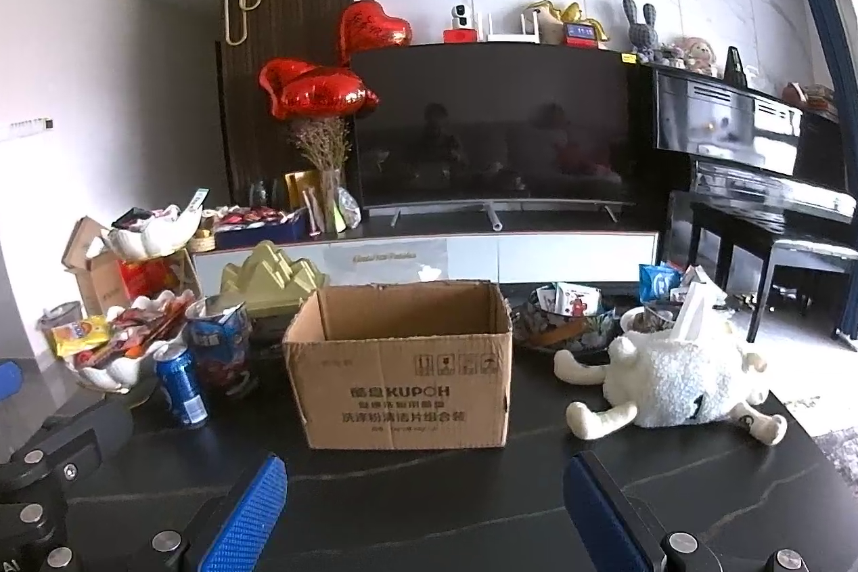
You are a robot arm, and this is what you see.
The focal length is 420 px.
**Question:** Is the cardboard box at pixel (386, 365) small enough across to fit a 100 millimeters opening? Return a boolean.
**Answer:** False

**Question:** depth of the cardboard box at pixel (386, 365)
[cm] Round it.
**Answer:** 41 centimeters

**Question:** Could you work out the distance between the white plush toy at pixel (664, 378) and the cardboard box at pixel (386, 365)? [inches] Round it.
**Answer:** 13 inches

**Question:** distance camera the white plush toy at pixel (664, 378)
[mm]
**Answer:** 431 millimeters

